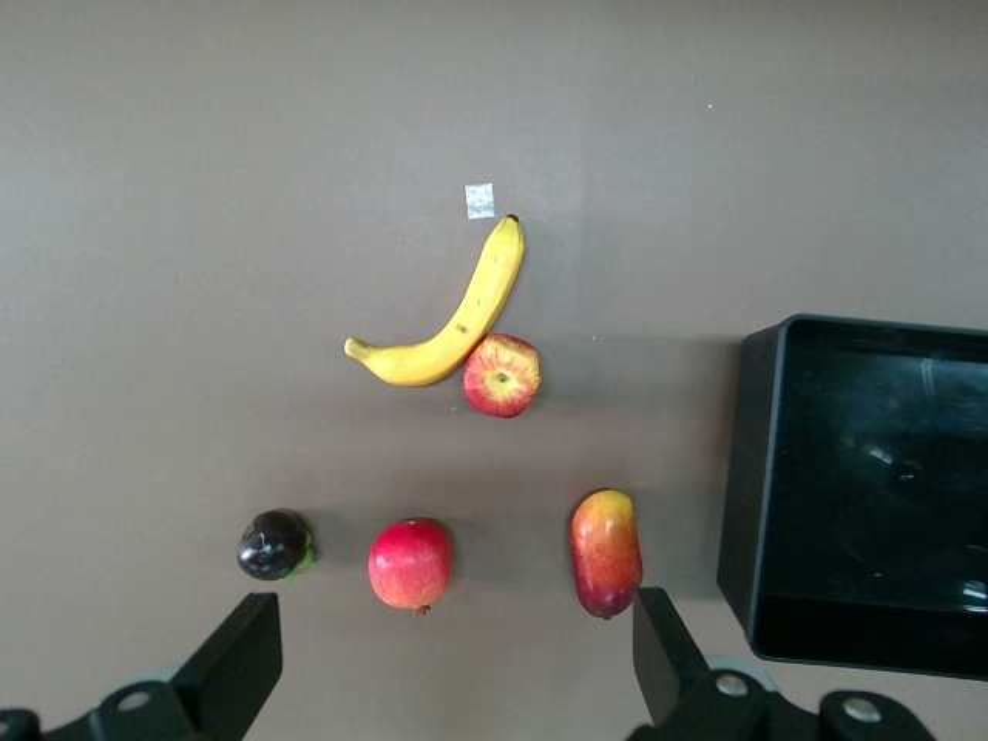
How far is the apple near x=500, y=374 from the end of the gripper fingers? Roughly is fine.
The gap is 34 cm.

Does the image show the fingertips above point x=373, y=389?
No.

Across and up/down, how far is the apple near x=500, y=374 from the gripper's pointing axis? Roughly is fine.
In gripper coordinates, pointing the fingers straight at the apple near x=500, y=374 calls for a shift of 1 cm right and 4 cm up.

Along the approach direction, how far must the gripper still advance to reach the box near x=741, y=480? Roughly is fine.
Around 35 cm to go.

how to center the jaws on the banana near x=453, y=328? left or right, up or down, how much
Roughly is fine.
Move 3 cm left and 7 cm up to align with the banana near x=453, y=328.

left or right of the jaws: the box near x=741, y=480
For the box near x=741, y=480, it's right.

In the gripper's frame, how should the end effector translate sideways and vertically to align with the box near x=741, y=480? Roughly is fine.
To center the box near x=741, y=480 on the tool axis, the gripper moves 22 cm right and 6 cm down.

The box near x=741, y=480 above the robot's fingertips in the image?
Yes.

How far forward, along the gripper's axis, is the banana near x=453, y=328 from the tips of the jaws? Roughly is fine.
Estimated 36 cm.

